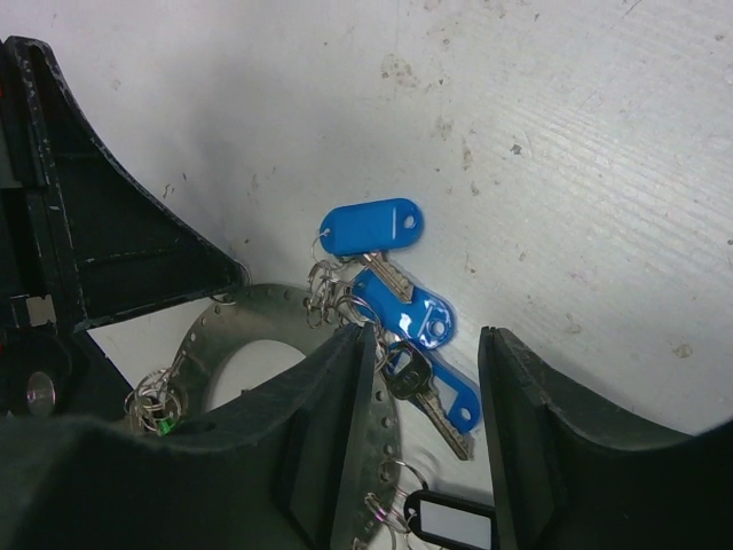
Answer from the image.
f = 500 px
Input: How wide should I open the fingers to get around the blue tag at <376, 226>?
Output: 2.1 centimetres
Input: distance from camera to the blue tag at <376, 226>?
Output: 21.2 centimetres
